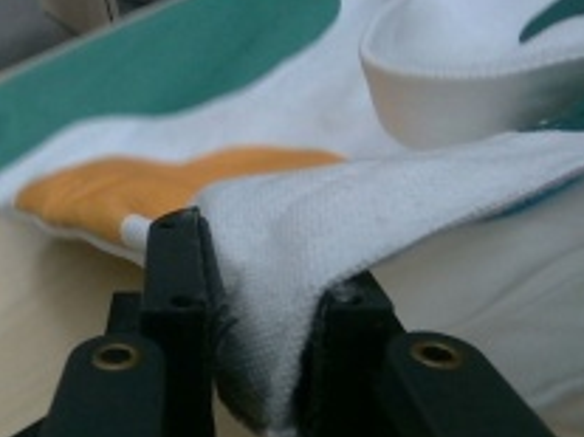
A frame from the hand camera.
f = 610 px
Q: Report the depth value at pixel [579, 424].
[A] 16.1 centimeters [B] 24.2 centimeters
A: [B]
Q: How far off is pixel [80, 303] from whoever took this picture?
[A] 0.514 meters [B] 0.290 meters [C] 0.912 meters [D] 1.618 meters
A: [B]
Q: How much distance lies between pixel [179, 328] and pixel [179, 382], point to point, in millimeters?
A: 7 millimeters
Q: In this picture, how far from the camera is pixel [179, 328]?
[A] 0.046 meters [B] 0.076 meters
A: [B]
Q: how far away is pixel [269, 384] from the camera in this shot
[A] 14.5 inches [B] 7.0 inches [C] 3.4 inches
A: [C]
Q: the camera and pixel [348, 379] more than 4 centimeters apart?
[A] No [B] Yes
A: [B]
